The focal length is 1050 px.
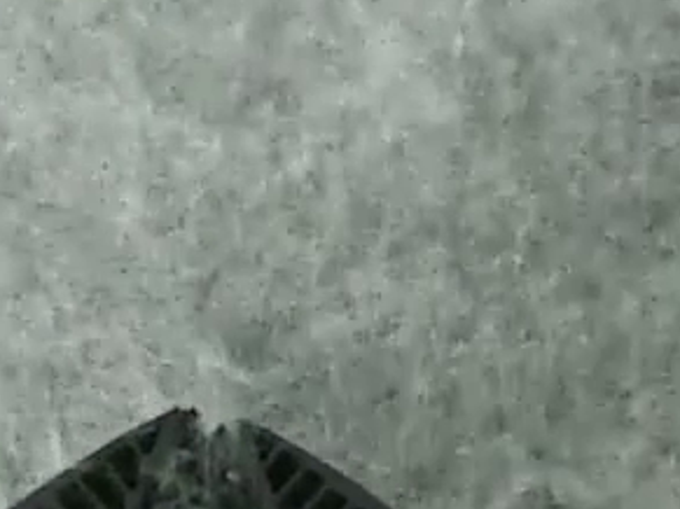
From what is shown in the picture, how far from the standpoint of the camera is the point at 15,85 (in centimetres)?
14.3

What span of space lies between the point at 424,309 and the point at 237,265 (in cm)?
2.5

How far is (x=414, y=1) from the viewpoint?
0.479 ft

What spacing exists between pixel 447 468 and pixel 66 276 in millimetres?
56

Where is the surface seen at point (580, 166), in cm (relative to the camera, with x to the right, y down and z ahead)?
(3.2, -1.2, 14.2)

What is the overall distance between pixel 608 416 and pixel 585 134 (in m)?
0.037

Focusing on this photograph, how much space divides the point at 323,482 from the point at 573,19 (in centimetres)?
7.3

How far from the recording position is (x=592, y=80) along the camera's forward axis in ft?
0.473

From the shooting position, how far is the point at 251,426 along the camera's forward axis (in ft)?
0.409

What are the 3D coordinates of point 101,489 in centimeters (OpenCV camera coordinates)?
(-2.6, 2.6, 11.4)

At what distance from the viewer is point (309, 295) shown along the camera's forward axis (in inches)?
5.46

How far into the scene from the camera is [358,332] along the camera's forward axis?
0.138 meters

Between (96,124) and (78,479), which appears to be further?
(96,124)

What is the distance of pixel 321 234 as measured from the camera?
0.140 meters

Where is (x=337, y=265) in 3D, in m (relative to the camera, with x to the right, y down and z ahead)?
(0.000, 0.001, 0.140)

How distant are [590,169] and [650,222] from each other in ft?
0.035

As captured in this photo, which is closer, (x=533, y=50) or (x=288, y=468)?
(x=288, y=468)

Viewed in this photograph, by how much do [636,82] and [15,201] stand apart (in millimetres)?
85

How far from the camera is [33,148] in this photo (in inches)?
5.59

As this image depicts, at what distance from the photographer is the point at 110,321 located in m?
0.138
